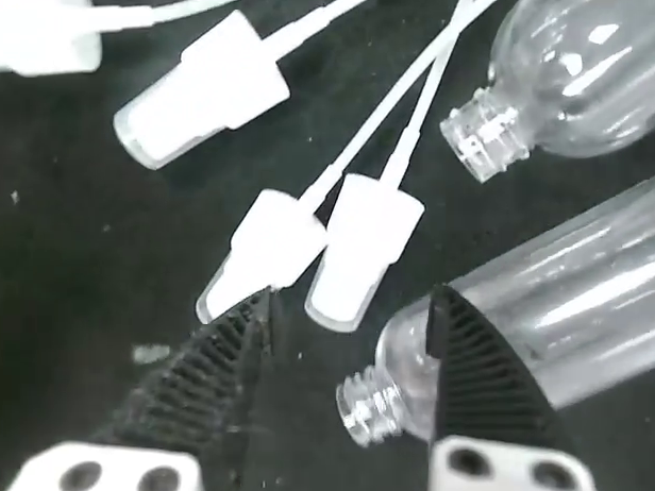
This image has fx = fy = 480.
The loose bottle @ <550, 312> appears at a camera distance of 11.9 cm.
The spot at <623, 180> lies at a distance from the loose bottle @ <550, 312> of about 5.0 cm.
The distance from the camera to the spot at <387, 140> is 13.5 cm.
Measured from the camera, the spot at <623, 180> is 13.9 cm away.
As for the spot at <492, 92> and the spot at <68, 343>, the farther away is the spot at <68, 343>.
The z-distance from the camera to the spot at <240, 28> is 11.2 cm.
